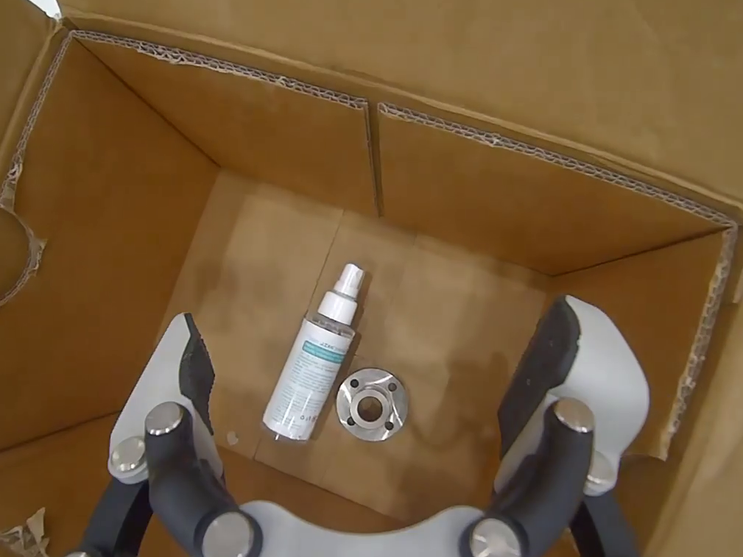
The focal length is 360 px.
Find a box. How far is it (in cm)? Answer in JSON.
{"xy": [79, 143], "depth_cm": 17.4}
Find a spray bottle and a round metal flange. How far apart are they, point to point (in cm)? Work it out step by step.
Spray bottle: at (322, 343), depth ~ 24.3 cm
Round metal flange: at (371, 396), depth ~ 26.3 cm
Gap in the image plane ~ 5.4 cm
Depth gap = 26.3 - 24.3 = 2.0 cm
Distance = sqrt(gap in the image plane**2 + depth gap**2) = sqrt(5.4**2 + 2.0**2) = 5.8 cm
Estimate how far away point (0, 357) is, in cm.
17.1
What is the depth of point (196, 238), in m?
0.294
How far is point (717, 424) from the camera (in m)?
0.114
